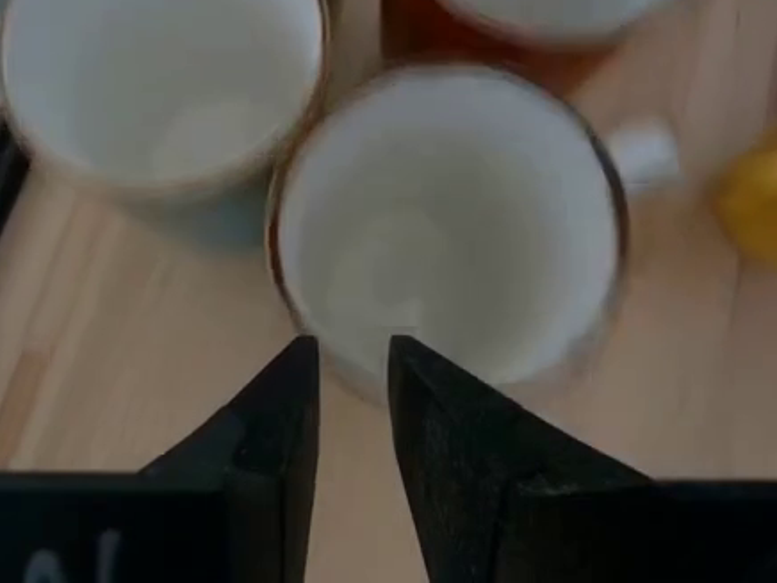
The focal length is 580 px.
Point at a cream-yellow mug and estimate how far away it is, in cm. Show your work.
Pixel: (449, 229)
Endpoints: (275, 182), (615, 293)
Apparent span = sqrt((615 - 275)**2 + (293 - 182)**2) = 358 px
Actual span ~ 9.2 cm
Distance = focal length * actual span / apparent span = 580 * 9.2 / 358 = 14.9 cm
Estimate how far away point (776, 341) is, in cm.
29.9
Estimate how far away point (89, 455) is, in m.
0.252
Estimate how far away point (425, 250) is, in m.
0.151
